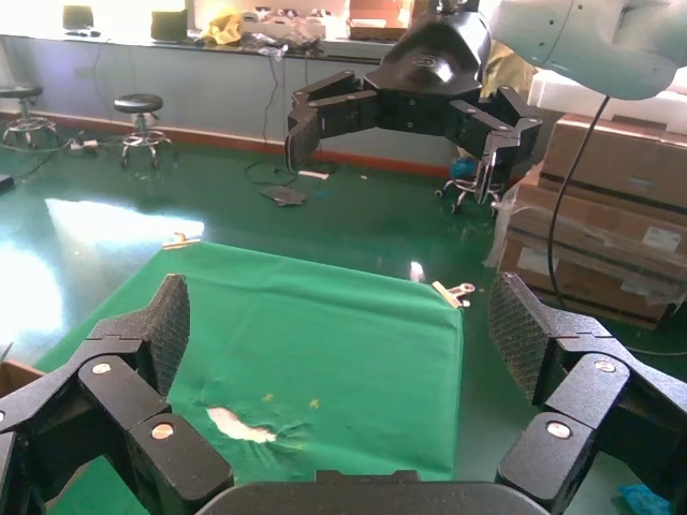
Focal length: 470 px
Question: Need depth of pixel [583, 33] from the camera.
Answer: 48.0 cm

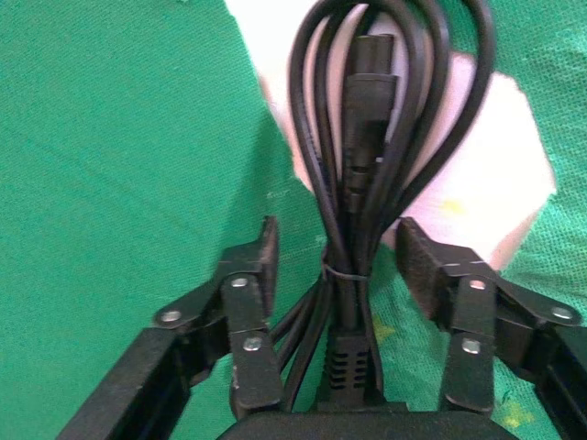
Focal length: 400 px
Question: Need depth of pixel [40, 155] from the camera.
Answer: 22.2 cm

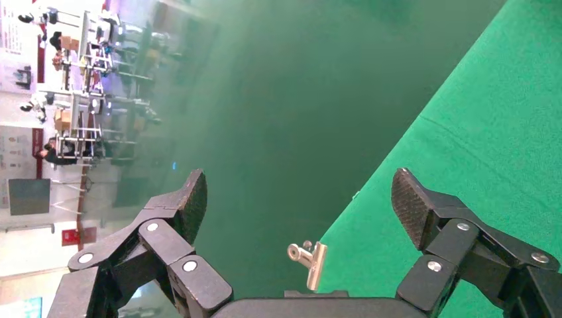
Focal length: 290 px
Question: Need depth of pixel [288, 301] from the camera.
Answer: 7.1 cm

